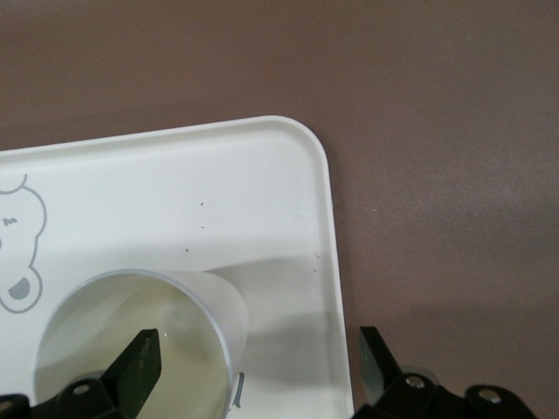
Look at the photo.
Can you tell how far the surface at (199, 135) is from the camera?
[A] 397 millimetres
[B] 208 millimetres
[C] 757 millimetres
[B]

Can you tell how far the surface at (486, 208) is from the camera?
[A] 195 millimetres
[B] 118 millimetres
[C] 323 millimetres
[A]

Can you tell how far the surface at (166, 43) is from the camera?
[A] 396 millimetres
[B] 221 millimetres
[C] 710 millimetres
[B]

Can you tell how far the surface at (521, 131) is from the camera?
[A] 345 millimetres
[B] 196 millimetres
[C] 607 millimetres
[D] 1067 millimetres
[B]

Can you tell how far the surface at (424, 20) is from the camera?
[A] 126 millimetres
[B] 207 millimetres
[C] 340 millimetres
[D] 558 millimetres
[B]

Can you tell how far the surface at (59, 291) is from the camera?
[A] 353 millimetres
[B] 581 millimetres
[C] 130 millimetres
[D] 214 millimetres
[D]

